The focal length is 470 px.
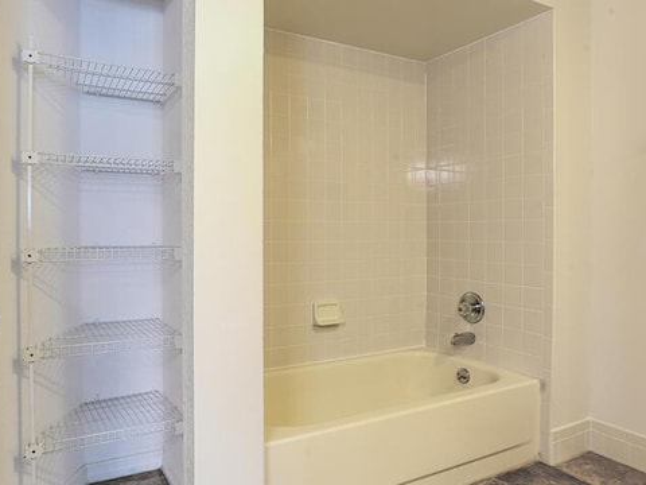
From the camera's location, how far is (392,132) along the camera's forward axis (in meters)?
2.83

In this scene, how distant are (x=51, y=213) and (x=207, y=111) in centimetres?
62

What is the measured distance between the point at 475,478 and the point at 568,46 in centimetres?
203

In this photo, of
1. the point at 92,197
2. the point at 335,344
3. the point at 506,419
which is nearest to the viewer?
the point at 92,197

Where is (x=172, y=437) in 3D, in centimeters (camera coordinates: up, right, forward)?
(-71, -55, 172)

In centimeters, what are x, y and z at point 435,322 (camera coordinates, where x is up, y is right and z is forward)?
(-49, 68, 291)

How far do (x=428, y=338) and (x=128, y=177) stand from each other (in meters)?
1.99

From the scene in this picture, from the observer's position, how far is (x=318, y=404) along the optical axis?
2.53 m

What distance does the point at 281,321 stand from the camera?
249 centimetres

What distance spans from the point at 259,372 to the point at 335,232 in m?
1.22

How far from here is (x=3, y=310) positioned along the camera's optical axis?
121cm

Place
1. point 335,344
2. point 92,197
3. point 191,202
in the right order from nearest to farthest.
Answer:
point 191,202
point 92,197
point 335,344

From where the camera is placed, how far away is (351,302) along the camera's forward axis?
2.72 metres

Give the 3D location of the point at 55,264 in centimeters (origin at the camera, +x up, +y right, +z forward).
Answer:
(-7, -89, 155)

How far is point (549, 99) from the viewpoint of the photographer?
2267 millimetres

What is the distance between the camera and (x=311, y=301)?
8.46 ft

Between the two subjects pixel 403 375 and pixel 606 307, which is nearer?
pixel 606 307

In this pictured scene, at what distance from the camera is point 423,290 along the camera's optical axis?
9.74 ft

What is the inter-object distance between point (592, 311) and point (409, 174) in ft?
3.97

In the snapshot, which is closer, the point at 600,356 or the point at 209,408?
the point at 209,408

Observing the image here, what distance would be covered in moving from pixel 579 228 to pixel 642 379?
2.40 ft

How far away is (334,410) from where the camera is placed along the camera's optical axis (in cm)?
257

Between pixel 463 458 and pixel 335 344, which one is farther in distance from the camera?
pixel 335 344
